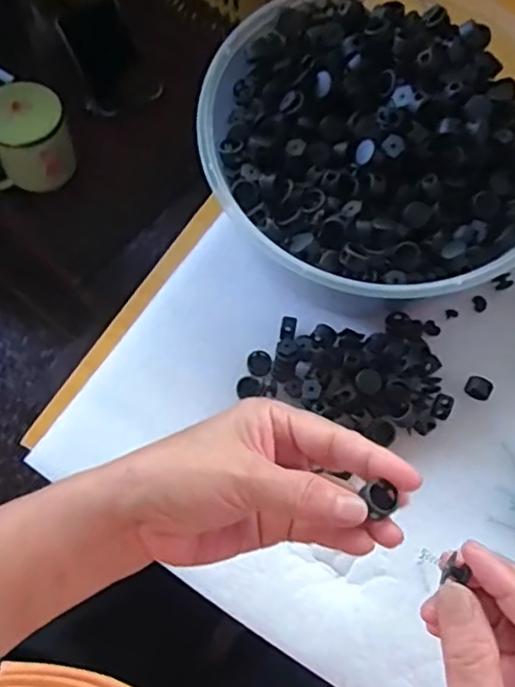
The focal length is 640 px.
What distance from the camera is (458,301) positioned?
484mm

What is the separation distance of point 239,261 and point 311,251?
99mm

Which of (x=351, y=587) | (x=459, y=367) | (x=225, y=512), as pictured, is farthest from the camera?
(x=459, y=367)

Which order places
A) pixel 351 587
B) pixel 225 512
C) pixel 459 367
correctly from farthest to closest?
pixel 459 367, pixel 351 587, pixel 225 512

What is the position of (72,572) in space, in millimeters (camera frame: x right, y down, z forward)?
(-92, 115, 312)

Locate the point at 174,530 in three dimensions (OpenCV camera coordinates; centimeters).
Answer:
(-4.0, 9.1, 30.3)

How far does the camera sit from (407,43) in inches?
18.06

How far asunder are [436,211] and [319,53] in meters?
0.140

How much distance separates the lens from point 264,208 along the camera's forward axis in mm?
430

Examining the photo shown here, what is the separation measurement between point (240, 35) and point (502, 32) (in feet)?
0.610

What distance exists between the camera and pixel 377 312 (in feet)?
1.535

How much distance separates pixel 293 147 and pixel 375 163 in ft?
0.192

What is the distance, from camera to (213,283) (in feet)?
1.617

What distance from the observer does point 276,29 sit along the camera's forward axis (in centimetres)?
47.3

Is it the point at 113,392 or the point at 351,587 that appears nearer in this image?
the point at 351,587

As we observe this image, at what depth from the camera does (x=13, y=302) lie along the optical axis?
1.177 m

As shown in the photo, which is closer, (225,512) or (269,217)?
(225,512)

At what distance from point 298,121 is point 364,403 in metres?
0.202

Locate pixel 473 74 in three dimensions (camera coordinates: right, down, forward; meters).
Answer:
(0.154, -0.189, 0.468)

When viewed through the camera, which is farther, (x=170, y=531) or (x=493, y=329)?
(x=493, y=329)

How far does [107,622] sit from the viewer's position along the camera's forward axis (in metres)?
0.470

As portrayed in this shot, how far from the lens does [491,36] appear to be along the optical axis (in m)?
0.476

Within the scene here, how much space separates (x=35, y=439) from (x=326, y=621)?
0.793 ft
